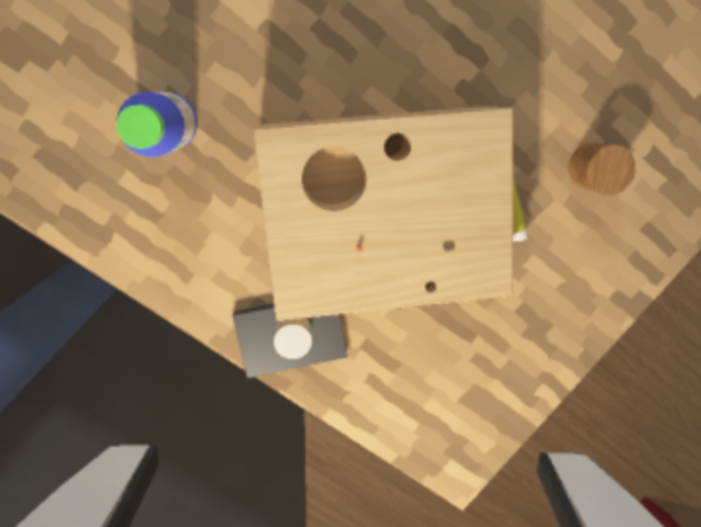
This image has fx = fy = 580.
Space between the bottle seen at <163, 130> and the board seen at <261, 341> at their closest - 160 mm
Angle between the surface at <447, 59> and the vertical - 90°
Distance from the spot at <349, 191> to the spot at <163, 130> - 157 mm
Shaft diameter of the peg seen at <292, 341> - 33 mm
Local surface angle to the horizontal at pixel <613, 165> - 0°
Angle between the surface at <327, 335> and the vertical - 90°
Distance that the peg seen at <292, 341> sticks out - 32 mm
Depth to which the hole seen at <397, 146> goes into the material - 42 mm
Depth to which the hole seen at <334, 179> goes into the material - 30 mm
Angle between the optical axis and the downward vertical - 17°
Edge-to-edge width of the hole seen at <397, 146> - 22 mm
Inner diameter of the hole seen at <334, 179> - 52 mm
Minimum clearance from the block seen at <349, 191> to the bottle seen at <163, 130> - 54 mm
